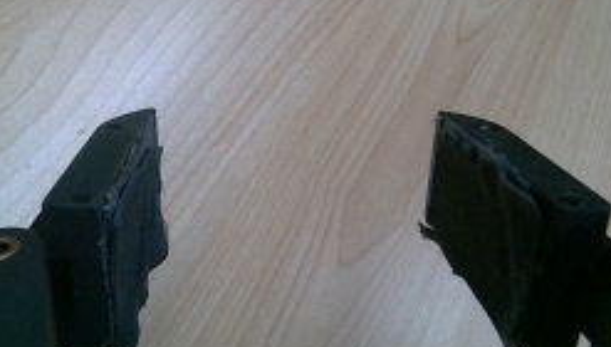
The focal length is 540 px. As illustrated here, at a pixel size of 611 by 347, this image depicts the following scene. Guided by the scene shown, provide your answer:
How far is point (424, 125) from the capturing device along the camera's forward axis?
22.6 centimetres

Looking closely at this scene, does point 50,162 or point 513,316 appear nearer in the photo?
point 513,316

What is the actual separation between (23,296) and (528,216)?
0.067 metres

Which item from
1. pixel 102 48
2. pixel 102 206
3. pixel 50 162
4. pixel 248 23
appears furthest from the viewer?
pixel 248 23

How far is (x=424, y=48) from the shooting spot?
9.56 inches

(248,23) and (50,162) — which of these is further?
(248,23)

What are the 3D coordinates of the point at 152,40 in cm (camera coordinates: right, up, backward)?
(-5.6, 4.8, -18.7)

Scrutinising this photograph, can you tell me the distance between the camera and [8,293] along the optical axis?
0.059m

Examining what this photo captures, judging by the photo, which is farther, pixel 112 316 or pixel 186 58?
pixel 186 58

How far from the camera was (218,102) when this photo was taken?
18.9 centimetres

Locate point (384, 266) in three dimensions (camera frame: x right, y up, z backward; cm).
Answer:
(2.7, -3.2, -19.3)

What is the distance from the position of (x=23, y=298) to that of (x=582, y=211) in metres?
0.071

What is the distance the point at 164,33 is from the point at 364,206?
3.80 inches

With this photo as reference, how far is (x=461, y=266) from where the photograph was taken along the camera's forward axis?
0.327ft

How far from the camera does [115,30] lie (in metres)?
0.182

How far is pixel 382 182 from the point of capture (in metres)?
0.206

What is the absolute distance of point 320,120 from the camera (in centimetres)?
20.5

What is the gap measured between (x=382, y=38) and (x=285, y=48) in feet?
0.158

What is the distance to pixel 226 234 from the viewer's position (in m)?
0.173

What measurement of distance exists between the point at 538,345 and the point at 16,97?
153 mm

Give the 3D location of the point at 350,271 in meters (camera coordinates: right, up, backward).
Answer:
(0.014, -0.033, -0.187)

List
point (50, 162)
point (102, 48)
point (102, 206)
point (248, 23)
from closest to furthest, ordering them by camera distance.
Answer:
point (102, 206)
point (50, 162)
point (102, 48)
point (248, 23)

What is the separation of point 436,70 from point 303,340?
13.3 centimetres
